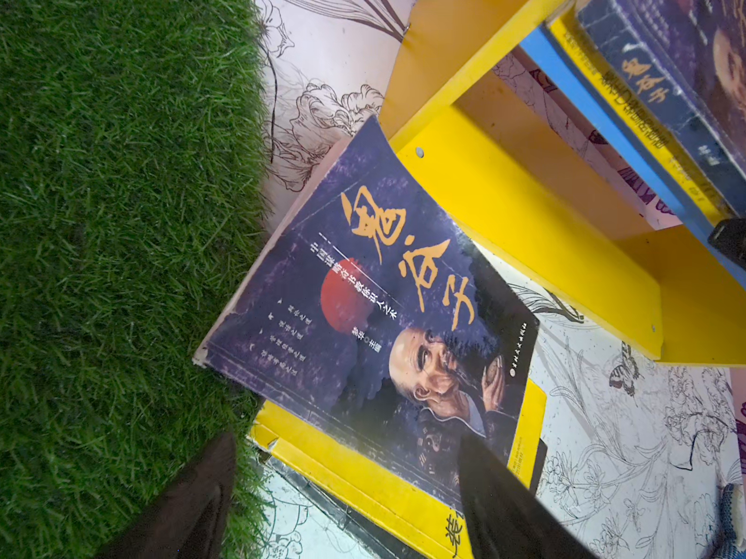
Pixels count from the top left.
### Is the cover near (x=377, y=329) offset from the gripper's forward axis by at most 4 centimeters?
Yes.

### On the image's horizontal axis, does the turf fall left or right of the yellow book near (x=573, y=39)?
left

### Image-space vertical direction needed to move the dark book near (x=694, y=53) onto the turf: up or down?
down

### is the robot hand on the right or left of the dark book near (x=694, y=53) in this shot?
left

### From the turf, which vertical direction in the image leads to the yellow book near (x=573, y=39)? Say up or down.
up

